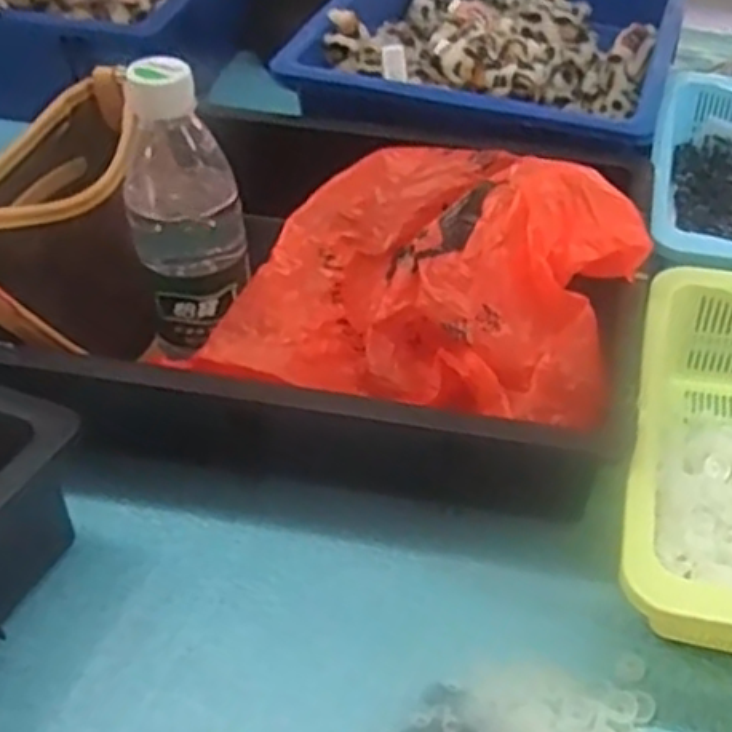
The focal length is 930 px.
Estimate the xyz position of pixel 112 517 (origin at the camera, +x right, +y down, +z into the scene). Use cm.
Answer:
(-14.6, 8.9, 56.7)

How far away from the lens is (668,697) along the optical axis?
0.467 m

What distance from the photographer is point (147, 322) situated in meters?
0.636

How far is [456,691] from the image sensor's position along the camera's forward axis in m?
0.472

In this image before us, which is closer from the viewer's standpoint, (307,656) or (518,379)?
(307,656)

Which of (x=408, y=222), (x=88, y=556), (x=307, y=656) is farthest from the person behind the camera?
(x=408, y=222)

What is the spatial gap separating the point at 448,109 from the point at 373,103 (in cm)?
6.5

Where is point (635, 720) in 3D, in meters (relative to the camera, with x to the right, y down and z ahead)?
(0.136, 0.180, 0.453)

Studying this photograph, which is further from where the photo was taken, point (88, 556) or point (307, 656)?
point (88, 556)

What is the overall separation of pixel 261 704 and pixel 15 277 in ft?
0.919

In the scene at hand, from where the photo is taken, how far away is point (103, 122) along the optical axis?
0.682 meters

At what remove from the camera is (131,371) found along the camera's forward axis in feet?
1.838

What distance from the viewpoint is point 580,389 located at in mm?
548

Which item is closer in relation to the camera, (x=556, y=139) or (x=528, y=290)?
(x=528, y=290)

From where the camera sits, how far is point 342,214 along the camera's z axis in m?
0.660

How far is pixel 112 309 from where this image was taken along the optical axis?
0.616m

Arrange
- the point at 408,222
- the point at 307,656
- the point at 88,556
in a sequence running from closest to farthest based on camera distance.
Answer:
1. the point at 307,656
2. the point at 88,556
3. the point at 408,222

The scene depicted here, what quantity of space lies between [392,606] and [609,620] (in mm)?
123

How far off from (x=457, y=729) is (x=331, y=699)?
67 millimetres

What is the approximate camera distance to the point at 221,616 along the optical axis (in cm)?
52.2

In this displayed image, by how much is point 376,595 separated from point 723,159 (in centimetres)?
54.7

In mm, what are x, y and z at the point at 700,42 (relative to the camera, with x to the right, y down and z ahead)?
(401, -388, 1091)

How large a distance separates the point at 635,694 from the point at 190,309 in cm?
33.2
